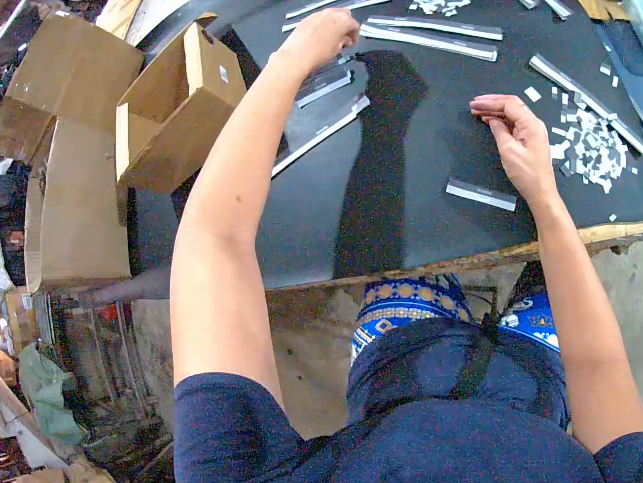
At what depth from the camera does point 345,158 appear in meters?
0.39

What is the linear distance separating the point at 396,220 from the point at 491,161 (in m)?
0.14

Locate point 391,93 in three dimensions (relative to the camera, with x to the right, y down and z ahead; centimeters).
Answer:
(8.7, -19.9, 36.4)

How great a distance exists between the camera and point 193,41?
38.2 centimetres

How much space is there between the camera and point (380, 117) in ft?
1.21

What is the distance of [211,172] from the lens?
254 mm

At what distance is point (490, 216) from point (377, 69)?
0.26m

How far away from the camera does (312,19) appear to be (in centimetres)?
29.3

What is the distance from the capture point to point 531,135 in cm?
23.6

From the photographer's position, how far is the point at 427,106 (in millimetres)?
342

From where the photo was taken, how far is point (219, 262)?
231mm

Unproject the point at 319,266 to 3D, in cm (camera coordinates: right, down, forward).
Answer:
(-0.3, 3.2, 39.3)

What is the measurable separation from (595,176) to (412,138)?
9.54 inches

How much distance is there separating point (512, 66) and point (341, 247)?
0.34 metres

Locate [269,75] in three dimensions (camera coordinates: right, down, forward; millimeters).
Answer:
(-61, -174, 282)

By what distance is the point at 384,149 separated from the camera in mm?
365
